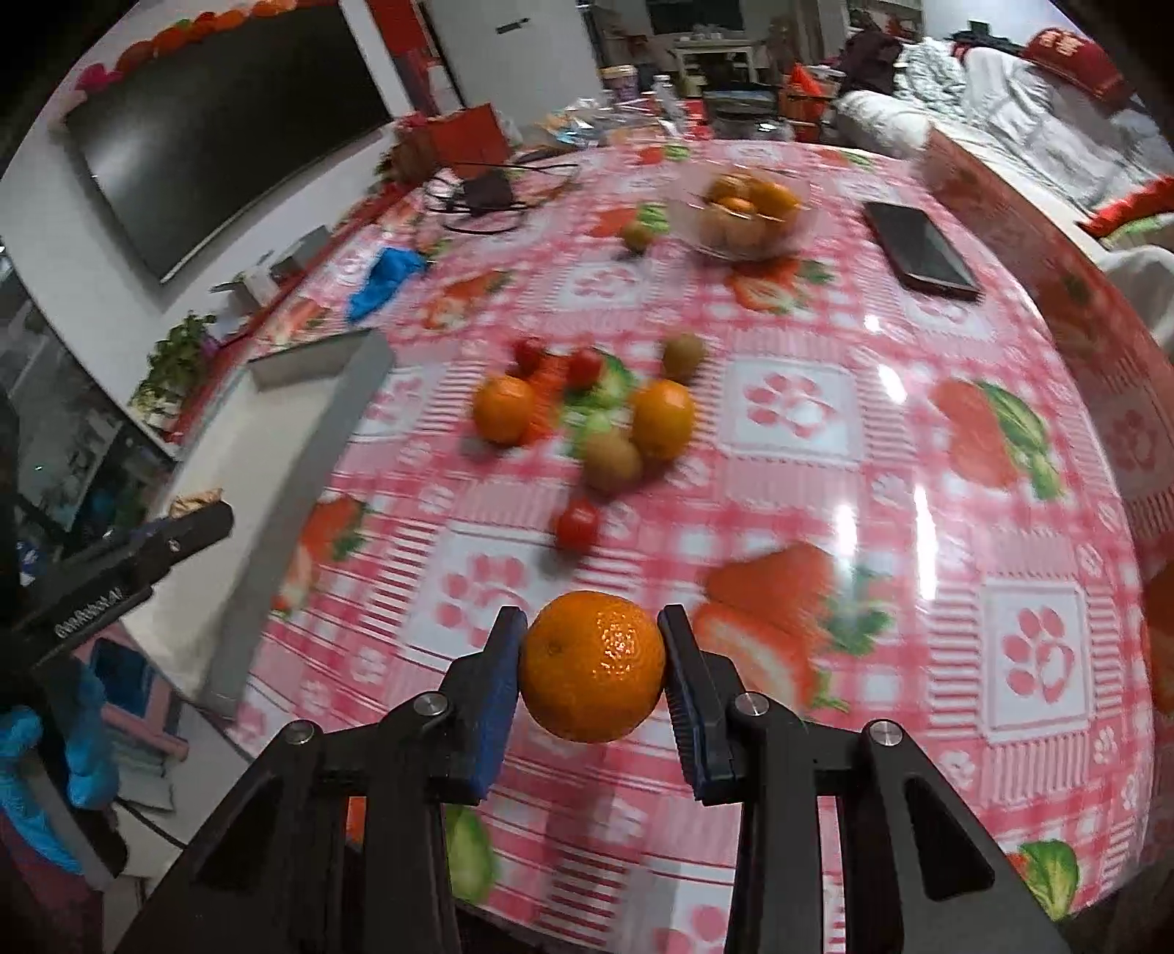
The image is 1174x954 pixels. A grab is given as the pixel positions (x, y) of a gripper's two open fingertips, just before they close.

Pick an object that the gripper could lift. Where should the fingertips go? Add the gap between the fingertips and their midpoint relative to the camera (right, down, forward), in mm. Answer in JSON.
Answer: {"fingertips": [[511, 385], [546, 337]], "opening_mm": 46, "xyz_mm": [-38, -86, 265]}

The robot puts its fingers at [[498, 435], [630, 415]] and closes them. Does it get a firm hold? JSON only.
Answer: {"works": false, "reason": "finger_hits_object"}

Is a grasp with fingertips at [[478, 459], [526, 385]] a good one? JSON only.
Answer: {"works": true}

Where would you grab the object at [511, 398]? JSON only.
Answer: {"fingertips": [[453, 429], [571, 412]]}

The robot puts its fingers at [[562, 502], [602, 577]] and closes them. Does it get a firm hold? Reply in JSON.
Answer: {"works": true}

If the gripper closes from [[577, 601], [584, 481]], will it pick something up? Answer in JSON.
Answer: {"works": false, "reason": "blocked"}

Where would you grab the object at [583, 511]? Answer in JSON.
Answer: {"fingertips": [[535, 561], [625, 513]]}

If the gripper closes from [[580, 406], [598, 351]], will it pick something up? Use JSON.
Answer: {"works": true}

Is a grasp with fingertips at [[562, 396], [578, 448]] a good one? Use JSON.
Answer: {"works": false, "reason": "misses"}

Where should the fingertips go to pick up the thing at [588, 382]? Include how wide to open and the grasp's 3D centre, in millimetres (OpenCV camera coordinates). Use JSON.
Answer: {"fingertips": [[586, 343], [591, 417]], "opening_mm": 63, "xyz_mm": [-2, -69, 244]}

